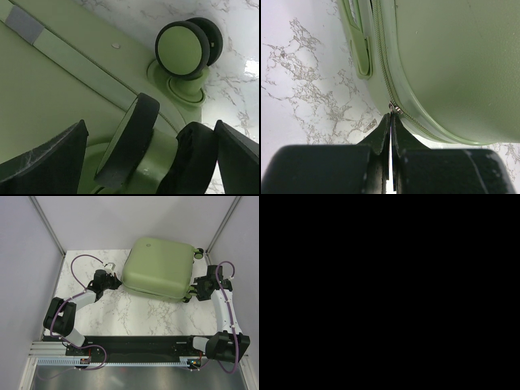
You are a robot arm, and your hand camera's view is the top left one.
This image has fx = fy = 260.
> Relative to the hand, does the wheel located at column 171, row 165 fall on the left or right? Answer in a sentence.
The side of the gripper that the wheel located at column 171, row 165 is on is the right.
